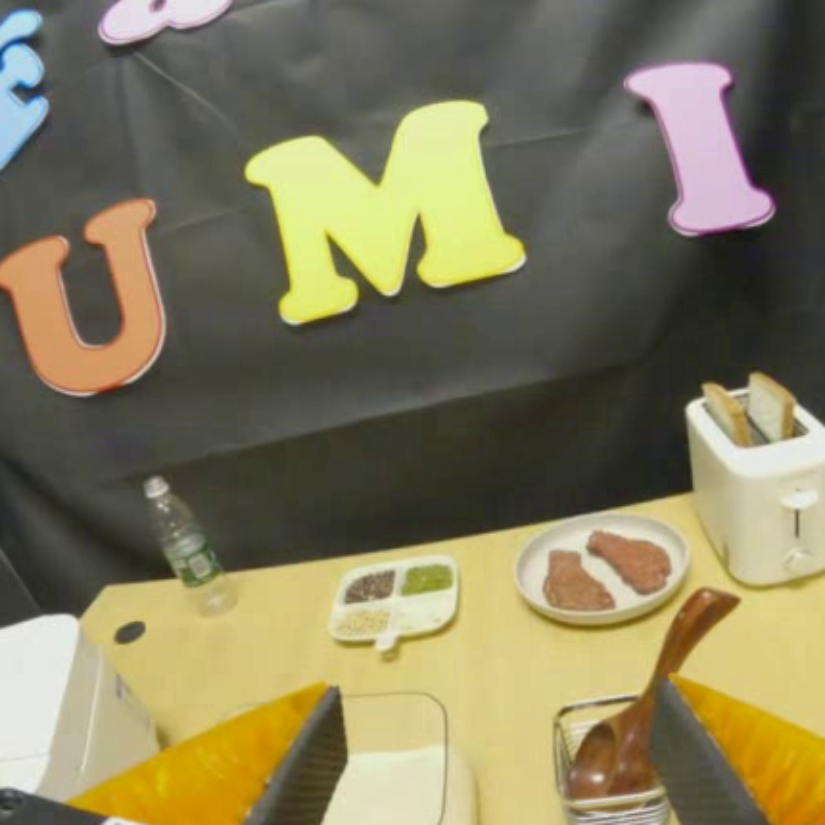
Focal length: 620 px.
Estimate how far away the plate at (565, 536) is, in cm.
72.1
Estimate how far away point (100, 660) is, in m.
0.470
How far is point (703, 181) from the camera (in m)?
0.792
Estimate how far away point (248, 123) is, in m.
0.745
